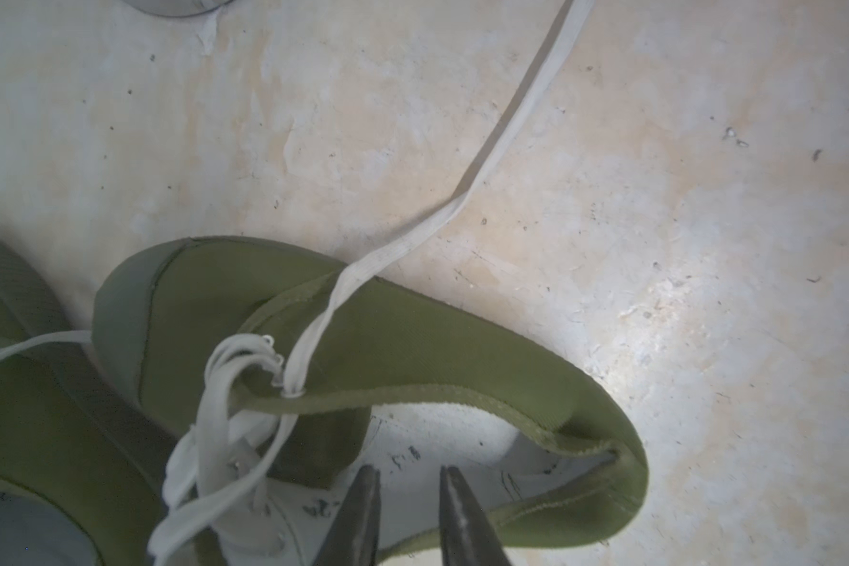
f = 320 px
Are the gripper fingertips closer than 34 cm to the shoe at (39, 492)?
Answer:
yep
